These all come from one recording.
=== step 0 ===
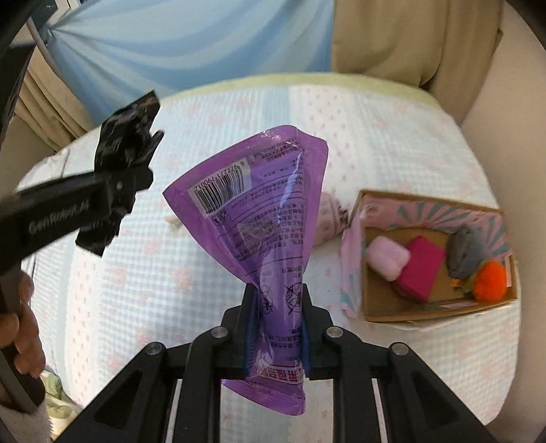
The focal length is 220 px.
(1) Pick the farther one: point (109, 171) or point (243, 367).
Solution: point (109, 171)
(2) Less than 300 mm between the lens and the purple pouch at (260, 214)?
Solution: yes
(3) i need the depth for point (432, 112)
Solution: 479 mm
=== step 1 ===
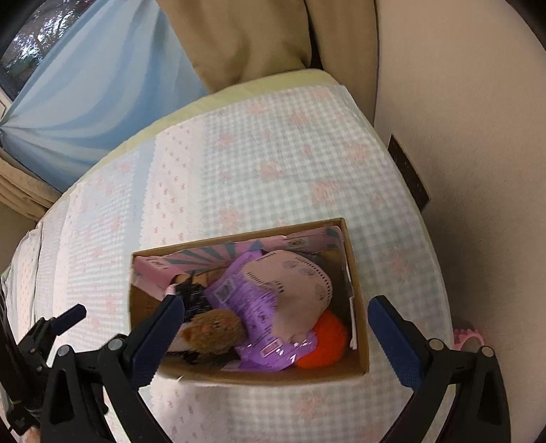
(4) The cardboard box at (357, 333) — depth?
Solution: 185 mm
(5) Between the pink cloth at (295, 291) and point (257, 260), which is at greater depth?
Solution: point (257, 260)
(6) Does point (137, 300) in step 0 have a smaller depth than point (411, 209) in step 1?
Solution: no
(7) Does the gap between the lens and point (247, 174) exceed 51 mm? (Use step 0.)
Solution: yes
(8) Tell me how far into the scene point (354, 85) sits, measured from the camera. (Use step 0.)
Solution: 550 mm
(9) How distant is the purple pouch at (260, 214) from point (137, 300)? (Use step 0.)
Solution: 393 mm
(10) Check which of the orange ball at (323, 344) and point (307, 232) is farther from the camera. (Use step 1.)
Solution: point (307, 232)
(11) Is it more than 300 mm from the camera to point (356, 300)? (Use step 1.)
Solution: no
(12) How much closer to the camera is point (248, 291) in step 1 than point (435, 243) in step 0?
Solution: 73 mm
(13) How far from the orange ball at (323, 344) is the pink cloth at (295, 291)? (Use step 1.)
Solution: 69 mm
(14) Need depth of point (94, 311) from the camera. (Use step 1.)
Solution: 390 mm
